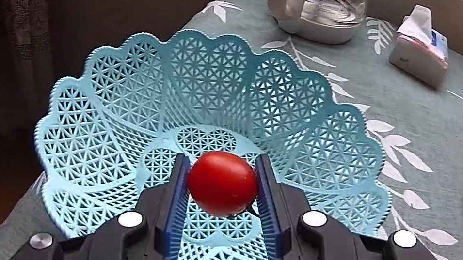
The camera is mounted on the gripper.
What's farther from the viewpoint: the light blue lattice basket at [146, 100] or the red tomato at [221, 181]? light blue lattice basket
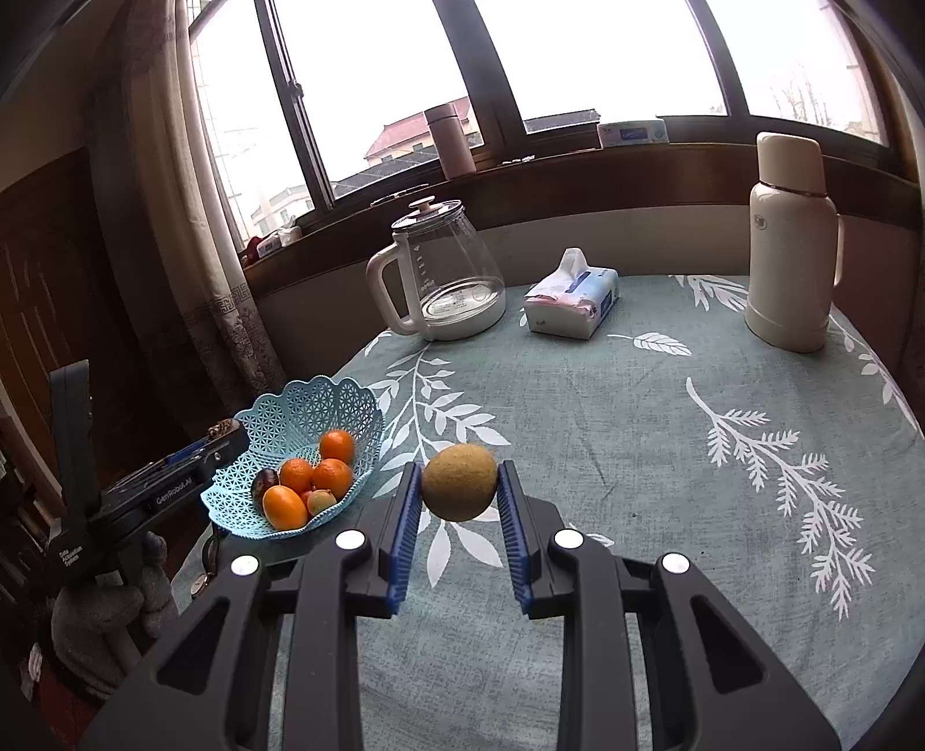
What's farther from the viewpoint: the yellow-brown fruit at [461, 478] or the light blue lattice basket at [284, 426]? light blue lattice basket
